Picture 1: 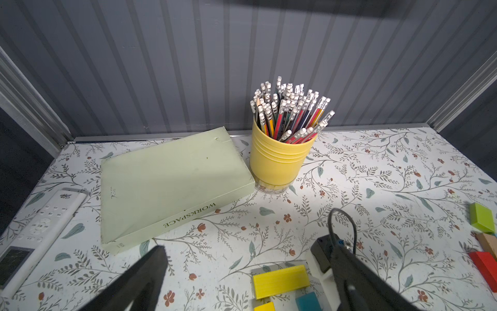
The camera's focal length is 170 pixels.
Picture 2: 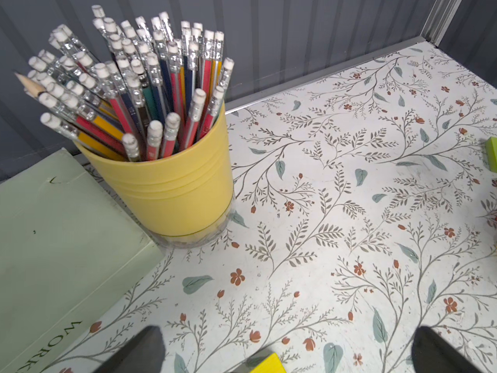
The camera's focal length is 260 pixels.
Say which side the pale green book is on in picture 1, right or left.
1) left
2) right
1
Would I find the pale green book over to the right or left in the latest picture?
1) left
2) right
1
